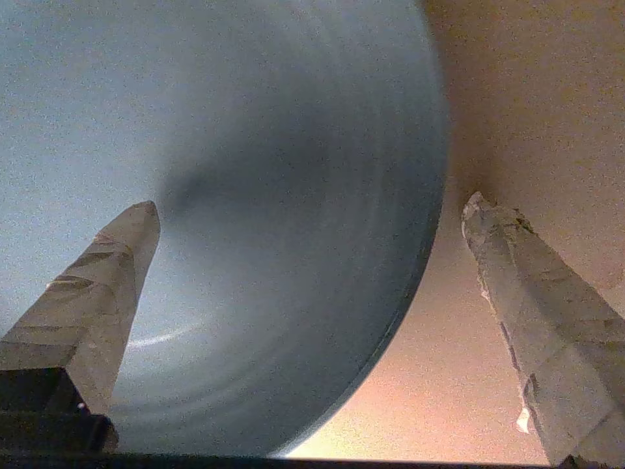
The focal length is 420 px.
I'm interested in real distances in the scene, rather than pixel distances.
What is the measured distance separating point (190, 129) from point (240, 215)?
34mm

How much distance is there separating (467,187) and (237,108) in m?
0.08

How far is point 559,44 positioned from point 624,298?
0.08 m

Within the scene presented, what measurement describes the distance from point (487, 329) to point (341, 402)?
5.2cm

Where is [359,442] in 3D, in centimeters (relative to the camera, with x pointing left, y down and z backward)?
(-1.4, 6.4, -12.8)

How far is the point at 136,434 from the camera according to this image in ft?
0.40

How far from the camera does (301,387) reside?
0.379ft

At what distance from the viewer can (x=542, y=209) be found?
129 millimetres

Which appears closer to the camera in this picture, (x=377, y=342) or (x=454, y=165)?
(x=377, y=342)

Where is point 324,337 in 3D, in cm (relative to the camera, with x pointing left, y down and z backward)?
(-0.3, 3.0, -12.2)

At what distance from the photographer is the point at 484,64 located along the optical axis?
133 millimetres

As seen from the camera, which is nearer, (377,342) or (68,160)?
(377,342)

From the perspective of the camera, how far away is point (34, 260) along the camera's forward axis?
0.14m

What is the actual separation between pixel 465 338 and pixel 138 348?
103 millimetres

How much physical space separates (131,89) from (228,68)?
35 mm

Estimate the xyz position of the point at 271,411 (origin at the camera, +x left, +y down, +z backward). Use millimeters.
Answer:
(11, 49, -115)

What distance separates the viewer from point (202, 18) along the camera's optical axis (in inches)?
5.43

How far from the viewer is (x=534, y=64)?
0.432 feet

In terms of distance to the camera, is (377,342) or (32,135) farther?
(32,135)

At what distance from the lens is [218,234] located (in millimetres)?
135

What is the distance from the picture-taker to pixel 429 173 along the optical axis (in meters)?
0.12
